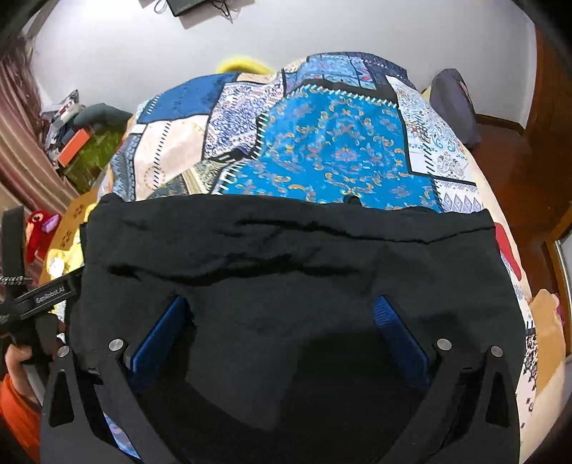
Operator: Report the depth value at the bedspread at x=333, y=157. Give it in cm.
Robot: 27.3 centimeters
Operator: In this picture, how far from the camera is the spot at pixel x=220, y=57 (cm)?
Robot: 89.7 centimeters
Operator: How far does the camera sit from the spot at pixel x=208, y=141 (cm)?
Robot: 39.6 centimeters
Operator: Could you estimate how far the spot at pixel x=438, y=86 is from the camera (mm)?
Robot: 729 millimeters
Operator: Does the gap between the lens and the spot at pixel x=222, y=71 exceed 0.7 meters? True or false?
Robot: true
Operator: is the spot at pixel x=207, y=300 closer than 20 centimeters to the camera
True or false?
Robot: true
